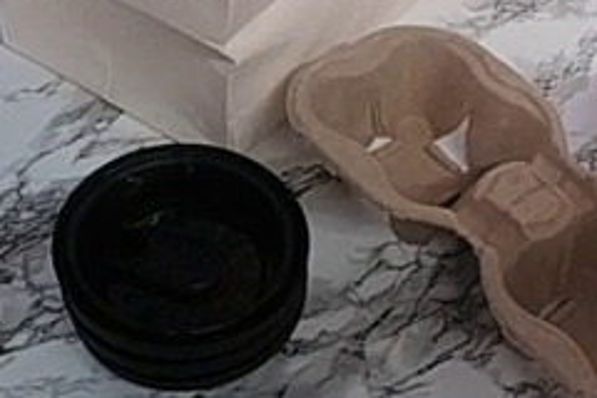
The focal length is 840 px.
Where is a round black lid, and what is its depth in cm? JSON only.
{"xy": [182, 245], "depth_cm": 31.0}
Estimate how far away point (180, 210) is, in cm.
32.0
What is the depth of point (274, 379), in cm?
31.5
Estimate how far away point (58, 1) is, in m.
0.350
